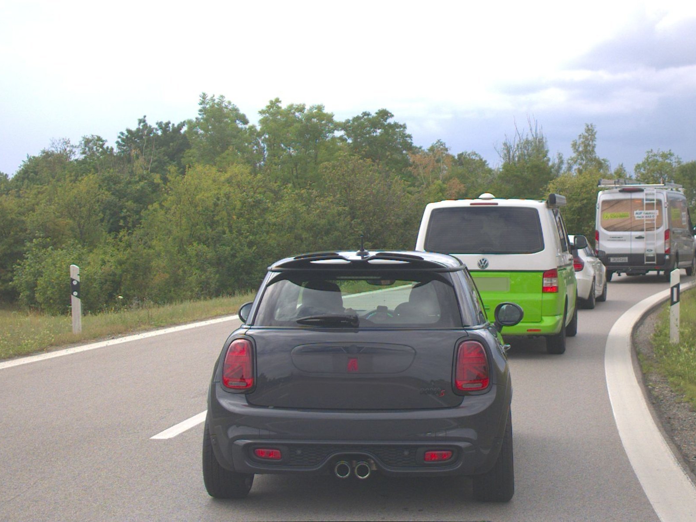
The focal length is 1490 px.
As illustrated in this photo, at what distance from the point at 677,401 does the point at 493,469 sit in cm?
667

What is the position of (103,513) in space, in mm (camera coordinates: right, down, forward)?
(-1356, 1387, 8272)

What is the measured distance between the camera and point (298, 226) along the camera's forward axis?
170ft

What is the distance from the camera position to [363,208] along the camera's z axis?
52199 mm

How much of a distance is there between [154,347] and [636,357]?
20.8ft

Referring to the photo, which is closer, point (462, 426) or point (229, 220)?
point (462, 426)

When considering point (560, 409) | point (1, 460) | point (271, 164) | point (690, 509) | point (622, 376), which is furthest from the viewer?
point (271, 164)

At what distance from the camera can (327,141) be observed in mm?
64031

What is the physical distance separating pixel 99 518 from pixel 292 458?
43.7 inches

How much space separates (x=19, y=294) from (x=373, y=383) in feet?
141

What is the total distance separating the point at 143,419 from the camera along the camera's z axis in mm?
12218

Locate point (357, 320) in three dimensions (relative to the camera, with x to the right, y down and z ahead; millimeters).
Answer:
(62, 381, 9671)

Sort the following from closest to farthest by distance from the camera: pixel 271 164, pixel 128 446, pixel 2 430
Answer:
pixel 128 446 → pixel 2 430 → pixel 271 164

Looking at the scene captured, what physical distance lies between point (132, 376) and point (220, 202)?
105 feet

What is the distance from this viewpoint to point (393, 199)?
2137 inches

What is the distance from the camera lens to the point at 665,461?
10061 mm

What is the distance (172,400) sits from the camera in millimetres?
13780

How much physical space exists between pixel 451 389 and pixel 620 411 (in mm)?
5342

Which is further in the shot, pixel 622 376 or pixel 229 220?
pixel 229 220

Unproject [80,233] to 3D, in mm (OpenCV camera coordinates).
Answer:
(-9125, -932, 50937)

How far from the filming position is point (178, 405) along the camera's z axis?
13.3 metres

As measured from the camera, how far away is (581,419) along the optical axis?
12239 millimetres
